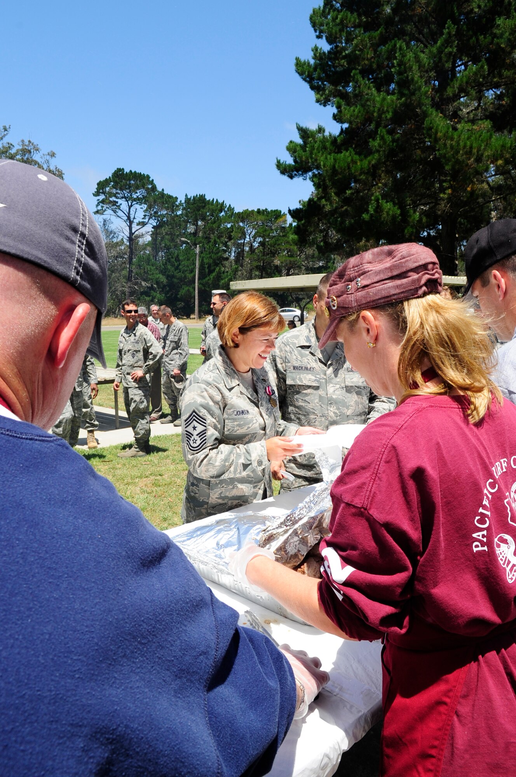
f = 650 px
Find the depth of the airman in camouflage at (318, 387). In m, please. Number only. Answer: 2.92
Measure the width of the airman in camouflage at (318, 387) from the image. In m, please. Number only. Answer: 0.51
Determine the length of the maroon corduroy cap at (380, 280). In m, please. Number only. Answer: 0.25
How far is the maroon corduroy cap at (380, 280) from me, looking through this camera in m? Number only. Answer: 1.36
What's the length of the vector from the maroon corduroy cap at (380, 280) to the airman in camouflage at (318, 387) in m? Number only. Answer: 1.57
